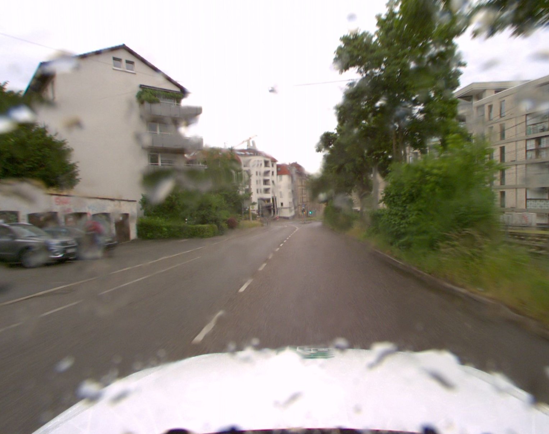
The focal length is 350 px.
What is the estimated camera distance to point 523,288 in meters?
5.01

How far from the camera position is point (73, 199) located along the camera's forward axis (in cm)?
2149

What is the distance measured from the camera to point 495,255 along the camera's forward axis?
6.85m

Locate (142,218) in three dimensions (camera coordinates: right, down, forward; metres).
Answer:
(-10.54, 0.12, 29.22)

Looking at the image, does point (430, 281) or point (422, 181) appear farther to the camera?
point (422, 181)

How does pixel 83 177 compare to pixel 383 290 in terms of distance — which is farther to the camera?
pixel 83 177

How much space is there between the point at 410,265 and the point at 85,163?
29036mm

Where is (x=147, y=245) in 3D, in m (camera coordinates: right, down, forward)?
(-8.31, 1.85, 23.92)

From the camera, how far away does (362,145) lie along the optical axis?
15.3 meters

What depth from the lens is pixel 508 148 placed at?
41.7m

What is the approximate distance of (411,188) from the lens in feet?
30.5

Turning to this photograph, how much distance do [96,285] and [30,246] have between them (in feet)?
17.1

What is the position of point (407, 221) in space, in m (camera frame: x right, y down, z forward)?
(4.21, 0.15, 10.71)

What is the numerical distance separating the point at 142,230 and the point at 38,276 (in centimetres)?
1823

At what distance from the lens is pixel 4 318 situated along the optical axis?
21.2ft

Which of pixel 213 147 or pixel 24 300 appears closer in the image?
pixel 24 300

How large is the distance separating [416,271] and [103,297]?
7.48 m

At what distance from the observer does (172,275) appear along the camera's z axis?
10.3 meters

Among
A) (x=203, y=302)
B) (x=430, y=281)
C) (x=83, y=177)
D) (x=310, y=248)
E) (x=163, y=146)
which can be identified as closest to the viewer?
(x=203, y=302)

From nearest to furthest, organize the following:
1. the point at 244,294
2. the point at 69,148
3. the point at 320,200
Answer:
1. the point at 244,294
2. the point at 69,148
3. the point at 320,200

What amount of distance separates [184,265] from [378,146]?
35.0ft

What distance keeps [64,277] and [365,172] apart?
2071 centimetres

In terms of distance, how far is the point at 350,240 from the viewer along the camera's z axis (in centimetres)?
2096
